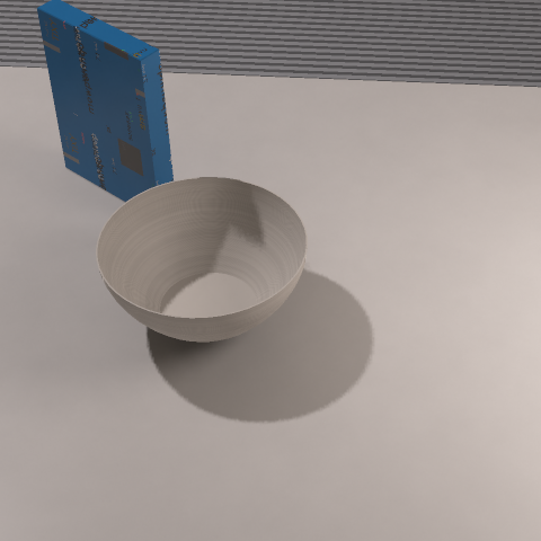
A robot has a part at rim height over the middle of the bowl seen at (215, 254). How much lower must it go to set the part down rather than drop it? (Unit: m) 0.071
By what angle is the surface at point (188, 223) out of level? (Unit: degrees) 57
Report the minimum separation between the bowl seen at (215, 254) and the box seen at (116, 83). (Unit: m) 0.037
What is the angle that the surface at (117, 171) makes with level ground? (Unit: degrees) 90
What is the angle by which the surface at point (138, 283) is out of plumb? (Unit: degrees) 41
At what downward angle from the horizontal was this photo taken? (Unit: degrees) 43
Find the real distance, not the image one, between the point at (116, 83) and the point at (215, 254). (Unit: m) 0.167
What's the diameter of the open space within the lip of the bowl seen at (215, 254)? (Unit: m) 0.168
